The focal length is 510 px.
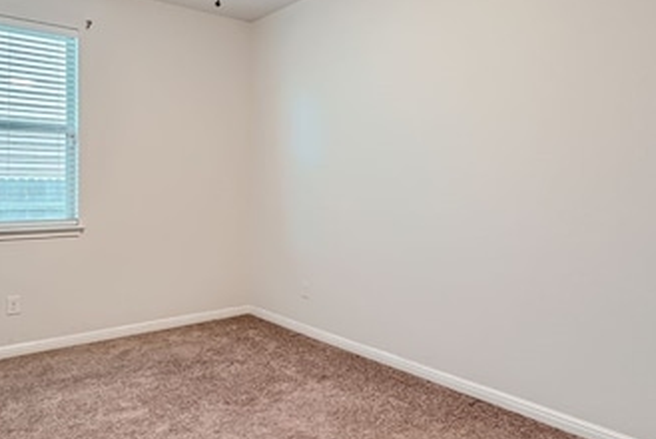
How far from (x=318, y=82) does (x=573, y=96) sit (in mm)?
1920

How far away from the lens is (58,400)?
2.76m

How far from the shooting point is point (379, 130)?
341 cm

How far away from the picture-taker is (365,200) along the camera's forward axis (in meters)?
3.53

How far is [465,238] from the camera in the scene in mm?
2942

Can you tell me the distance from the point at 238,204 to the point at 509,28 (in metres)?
2.71

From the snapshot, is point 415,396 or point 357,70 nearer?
point 415,396

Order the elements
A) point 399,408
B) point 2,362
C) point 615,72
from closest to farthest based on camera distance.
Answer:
point 615,72, point 399,408, point 2,362

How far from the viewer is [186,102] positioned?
13.6ft

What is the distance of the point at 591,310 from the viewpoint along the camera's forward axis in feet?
8.10

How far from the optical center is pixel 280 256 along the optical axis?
4279mm

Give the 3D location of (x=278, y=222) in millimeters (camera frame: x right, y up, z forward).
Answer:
(-435, -10, 4275)

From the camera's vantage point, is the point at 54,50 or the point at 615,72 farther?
the point at 54,50

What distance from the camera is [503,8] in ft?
8.85

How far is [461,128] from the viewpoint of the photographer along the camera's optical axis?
115 inches

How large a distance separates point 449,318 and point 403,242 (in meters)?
0.54

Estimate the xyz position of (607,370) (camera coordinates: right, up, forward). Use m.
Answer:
(1.24, -0.67, 2.44)

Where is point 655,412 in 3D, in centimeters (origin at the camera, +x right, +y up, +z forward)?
(136, -80, 230)

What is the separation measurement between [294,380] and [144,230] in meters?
1.76

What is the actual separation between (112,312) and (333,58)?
2.54 meters

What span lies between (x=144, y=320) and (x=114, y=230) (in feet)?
2.50

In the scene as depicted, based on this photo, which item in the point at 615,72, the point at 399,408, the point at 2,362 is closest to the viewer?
the point at 615,72

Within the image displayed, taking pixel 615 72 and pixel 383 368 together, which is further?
pixel 383 368
